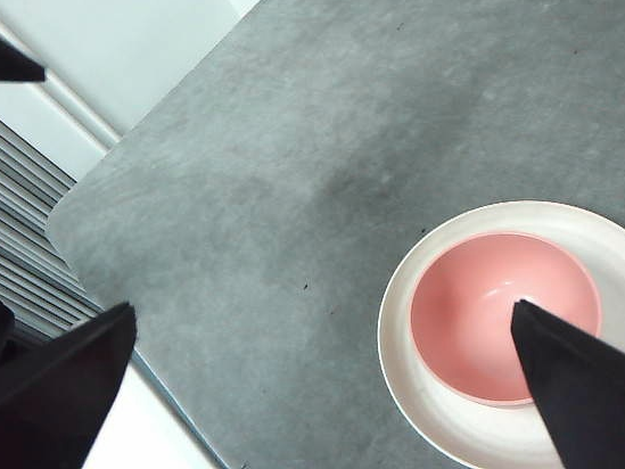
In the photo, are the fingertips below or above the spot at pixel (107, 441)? Above
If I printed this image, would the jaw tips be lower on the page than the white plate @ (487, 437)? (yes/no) No
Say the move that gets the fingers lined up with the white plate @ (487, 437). Right: 10.8 cm and down: 20.2 cm
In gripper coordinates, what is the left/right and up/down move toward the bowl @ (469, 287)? Right: 11.2 cm and down: 13.8 cm
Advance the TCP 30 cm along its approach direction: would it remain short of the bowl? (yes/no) No
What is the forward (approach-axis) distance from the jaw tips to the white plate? Roughly 15.5 cm
